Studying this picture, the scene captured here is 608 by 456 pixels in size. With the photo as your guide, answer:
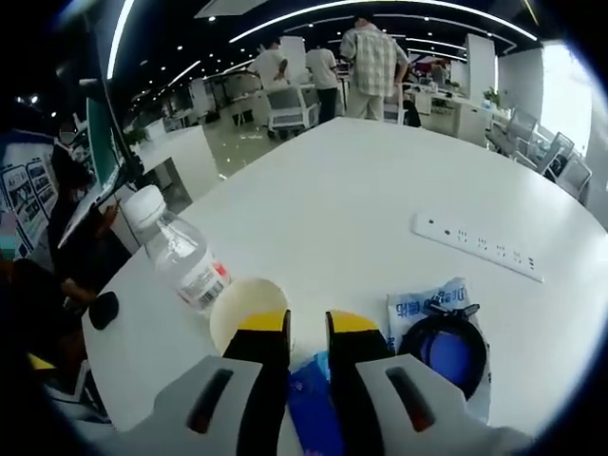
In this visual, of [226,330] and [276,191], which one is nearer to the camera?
[226,330]

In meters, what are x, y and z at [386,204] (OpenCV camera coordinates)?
(0.139, -0.034, 0.332)

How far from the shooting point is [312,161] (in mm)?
488

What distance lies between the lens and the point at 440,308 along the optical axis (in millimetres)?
166

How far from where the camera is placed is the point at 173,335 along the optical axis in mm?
195

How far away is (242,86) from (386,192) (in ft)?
19.173

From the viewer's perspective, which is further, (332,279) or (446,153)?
(446,153)

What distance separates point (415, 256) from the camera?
245mm

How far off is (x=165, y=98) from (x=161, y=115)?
51.0cm

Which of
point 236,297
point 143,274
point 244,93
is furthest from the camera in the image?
point 244,93

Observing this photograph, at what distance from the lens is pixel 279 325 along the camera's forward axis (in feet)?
0.275

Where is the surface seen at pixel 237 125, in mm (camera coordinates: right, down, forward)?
(-1759, -2482, 4420)

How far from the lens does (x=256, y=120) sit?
4187 mm

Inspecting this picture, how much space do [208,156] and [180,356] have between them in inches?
73.16

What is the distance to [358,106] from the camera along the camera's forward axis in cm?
165.2

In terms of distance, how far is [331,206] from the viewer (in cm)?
34.7

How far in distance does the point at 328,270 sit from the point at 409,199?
21.0 centimetres

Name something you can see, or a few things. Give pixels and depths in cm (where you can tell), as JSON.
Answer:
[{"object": "printed plastic bag", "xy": [407, 310], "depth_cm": 18.0}, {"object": "blue tissue pack", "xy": [309, 385], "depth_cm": 13.3}, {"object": "paper cup", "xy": [243, 304], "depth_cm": 14.8}, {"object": "clear water bottle", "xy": [180, 252]}, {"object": "white power strip", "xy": [480, 245]}]
